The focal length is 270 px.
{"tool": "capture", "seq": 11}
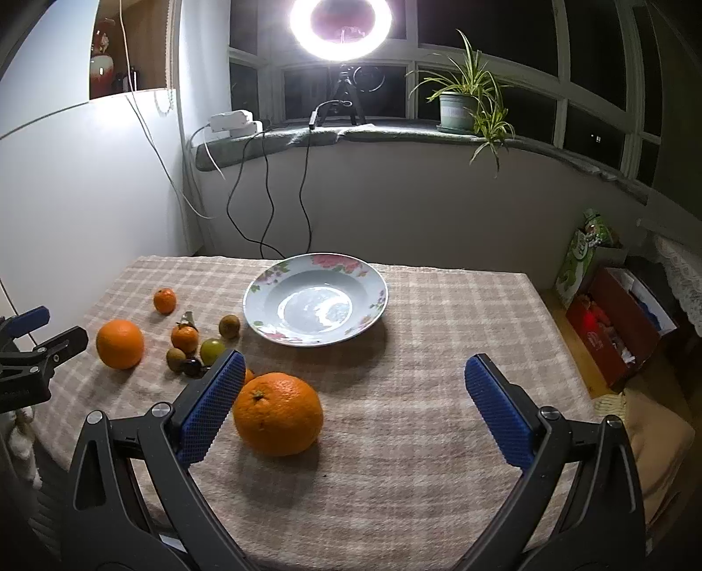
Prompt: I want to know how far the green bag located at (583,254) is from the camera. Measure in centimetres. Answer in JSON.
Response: {"estimate_cm": 58.6}

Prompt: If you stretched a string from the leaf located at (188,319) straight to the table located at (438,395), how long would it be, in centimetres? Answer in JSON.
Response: {"estimate_cm": 30.6}

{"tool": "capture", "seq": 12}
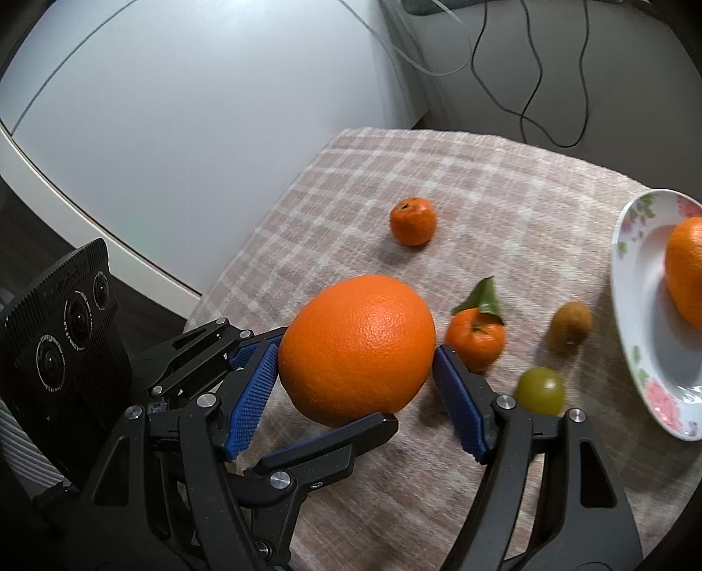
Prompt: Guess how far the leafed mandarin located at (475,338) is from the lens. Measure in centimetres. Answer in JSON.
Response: {"estimate_cm": 13.2}

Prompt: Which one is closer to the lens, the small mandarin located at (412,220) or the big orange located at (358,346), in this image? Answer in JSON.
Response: {"estimate": "big orange"}

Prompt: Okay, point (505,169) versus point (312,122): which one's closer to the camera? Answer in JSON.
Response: {"estimate": "point (505,169)"}

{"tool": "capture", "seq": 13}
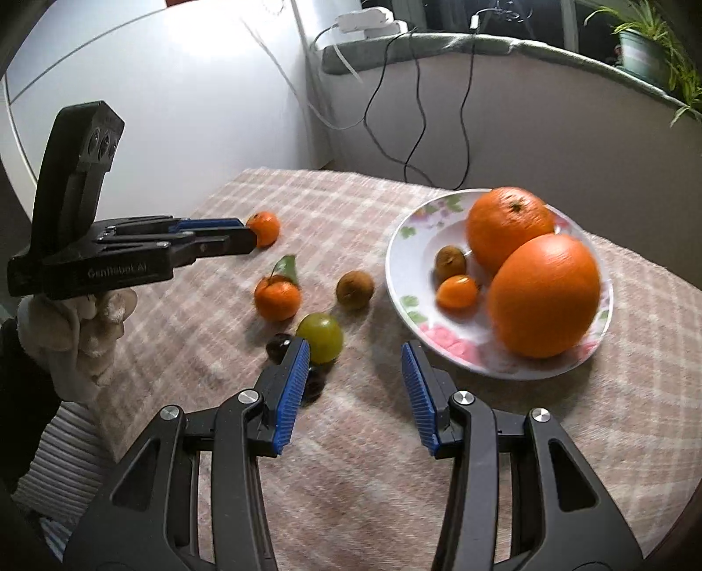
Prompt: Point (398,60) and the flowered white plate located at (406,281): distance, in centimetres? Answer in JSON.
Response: {"estimate_cm": 48.8}

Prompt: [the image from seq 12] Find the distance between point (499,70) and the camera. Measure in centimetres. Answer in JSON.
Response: {"estimate_cm": 33.2}

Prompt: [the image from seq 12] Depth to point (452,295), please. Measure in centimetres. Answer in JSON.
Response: {"estimate_cm": 18.3}

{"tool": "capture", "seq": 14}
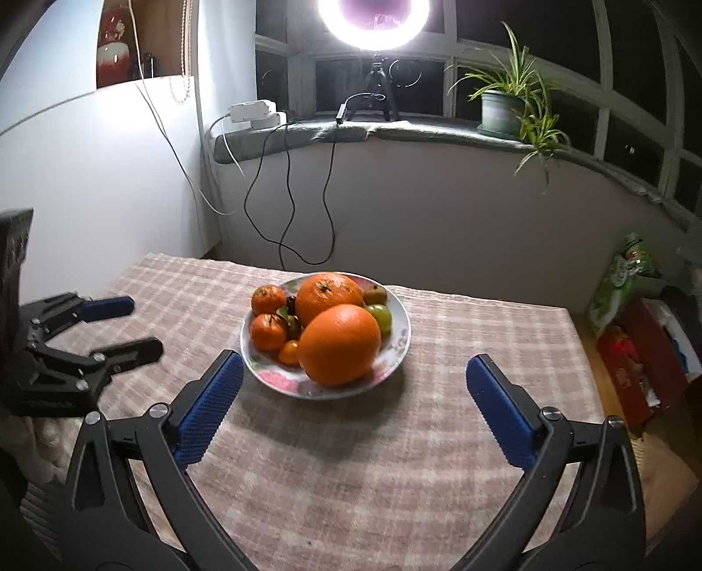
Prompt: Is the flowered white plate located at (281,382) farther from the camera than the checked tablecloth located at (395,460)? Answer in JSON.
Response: {"estimate": true}

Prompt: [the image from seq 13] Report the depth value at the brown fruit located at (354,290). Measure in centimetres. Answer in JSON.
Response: {"estimate_cm": 19.5}

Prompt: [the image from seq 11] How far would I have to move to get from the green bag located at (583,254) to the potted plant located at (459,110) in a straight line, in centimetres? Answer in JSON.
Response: {"estimate_cm": 55.2}

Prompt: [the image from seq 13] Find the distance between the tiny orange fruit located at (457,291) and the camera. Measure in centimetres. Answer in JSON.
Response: {"estimate_cm": 16.9}

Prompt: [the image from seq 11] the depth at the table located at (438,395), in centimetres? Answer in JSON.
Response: {"estimate_cm": 24.5}

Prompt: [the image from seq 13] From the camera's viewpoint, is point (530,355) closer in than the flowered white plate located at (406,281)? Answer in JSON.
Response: {"estimate": true}

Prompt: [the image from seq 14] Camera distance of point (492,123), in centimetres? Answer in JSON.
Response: {"estimate_cm": 49.3}

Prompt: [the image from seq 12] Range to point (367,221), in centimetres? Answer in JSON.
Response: {"estimate_cm": 26.0}

